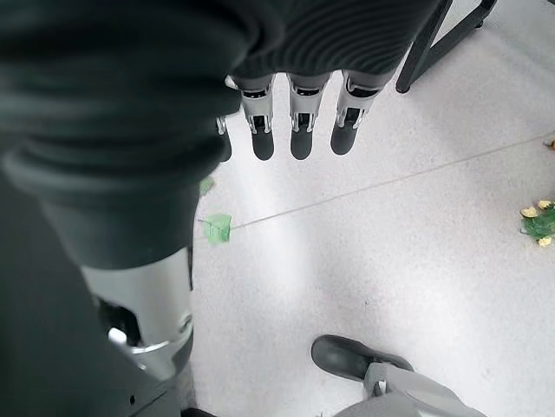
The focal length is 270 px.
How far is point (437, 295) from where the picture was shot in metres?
0.524

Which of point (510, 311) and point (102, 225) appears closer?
point (102, 225)

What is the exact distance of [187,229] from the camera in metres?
0.070

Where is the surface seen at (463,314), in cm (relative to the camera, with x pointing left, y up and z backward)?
(-37.0, -17.0, -51.2)

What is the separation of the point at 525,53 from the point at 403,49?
86.5cm

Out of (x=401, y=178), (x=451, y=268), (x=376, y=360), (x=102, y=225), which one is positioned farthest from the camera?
(x=401, y=178)

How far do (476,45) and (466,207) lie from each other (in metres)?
0.414

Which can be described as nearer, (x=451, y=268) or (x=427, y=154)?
(x=451, y=268)

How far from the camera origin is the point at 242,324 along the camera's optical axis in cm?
55.0

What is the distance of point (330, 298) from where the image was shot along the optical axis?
54.4 cm

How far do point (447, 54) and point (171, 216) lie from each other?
84.8 cm

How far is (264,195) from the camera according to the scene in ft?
2.017

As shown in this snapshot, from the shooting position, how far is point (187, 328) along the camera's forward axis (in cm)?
8.8

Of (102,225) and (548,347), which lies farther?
(548,347)

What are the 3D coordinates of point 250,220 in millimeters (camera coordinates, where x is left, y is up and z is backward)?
(33, 5, -603)

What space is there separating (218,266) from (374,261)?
1.053 ft

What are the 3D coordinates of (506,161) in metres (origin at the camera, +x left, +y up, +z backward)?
(-0.505, 0.129, -0.574)

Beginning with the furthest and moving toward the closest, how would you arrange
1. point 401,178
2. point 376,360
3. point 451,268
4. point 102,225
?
point 401,178 > point 451,268 > point 376,360 > point 102,225

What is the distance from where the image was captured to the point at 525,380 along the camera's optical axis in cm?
47.3

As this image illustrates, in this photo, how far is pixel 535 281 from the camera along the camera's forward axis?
511 millimetres

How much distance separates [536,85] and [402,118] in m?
0.308

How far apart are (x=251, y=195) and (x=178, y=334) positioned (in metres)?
0.542

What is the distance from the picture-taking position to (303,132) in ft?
0.566
